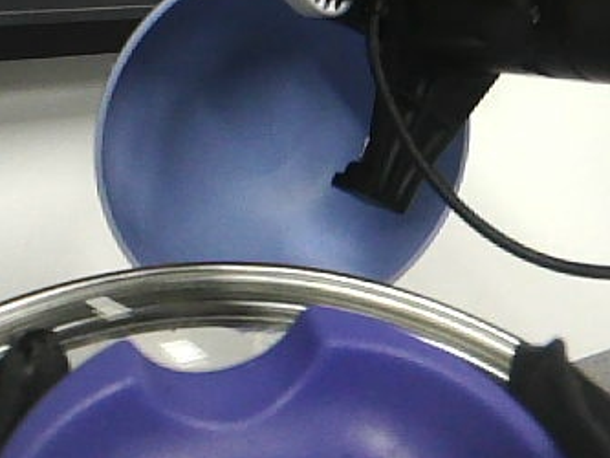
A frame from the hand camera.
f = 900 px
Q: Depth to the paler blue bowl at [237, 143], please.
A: Somewhere near 359 mm.
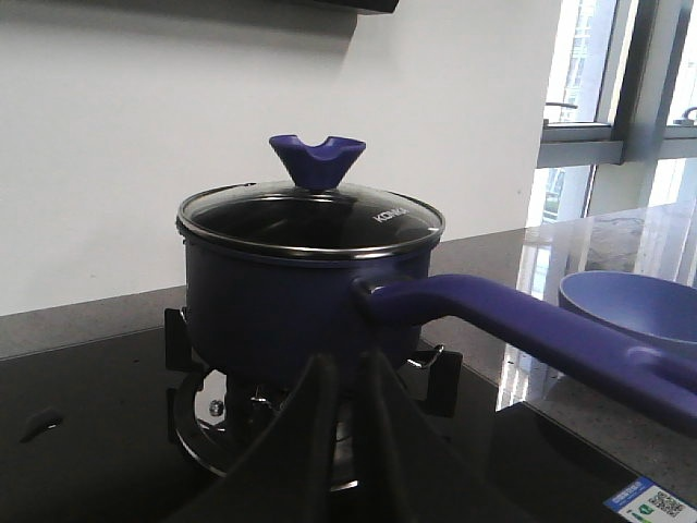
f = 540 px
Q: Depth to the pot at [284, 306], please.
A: Somewhere near 281 mm.
